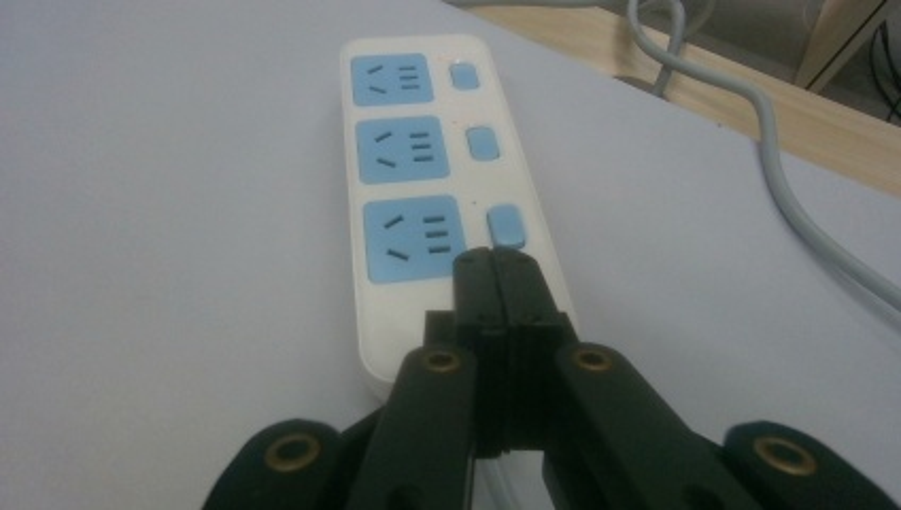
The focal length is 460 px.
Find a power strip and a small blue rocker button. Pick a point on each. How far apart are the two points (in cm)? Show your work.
Power strip: pixel (438, 179), depth ≈ 17.6 cm
Small blue rocker button: pixel (504, 219), depth ≈ 16.7 cm
Offset across the image ≈ 2.9 cm
Depth offset = 17.6 - 16.7 = 0.9 cm
Distance = √(offset across the image² + depth offset²) = √(2.9² + 0.9²) = 3.0 cm
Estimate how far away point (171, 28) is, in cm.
25.9
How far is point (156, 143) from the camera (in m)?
0.215
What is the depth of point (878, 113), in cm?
131.6
